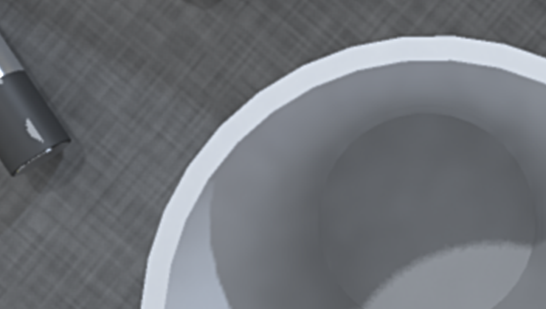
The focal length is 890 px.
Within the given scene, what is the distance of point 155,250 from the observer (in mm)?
119

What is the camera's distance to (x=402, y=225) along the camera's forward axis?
0.630 feet

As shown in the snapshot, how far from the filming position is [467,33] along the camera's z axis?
18.9cm

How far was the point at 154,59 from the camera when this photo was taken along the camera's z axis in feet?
0.660

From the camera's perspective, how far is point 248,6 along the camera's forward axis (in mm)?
197

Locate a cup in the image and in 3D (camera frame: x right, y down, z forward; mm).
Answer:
(435, 270), at (35, 25, 192)

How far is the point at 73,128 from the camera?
206 mm

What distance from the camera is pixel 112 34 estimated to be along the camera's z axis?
202mm
